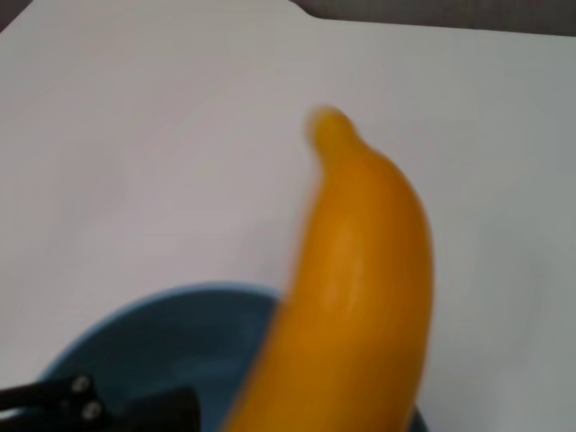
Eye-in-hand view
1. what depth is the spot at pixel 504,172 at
Approximately 34.0 centimeters
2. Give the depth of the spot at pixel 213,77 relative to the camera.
Approximately 45.3 centimeters
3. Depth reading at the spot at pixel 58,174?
Approximately 43.2 centimeters
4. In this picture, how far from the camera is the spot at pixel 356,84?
Approximately 41.9 centimeters
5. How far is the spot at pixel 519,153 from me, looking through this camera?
Approximately 34.5 centimeters
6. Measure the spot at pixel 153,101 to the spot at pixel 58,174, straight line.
Approximately 9.5 centimeters
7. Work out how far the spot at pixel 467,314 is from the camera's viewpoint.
Approximately 29.8 centimeters
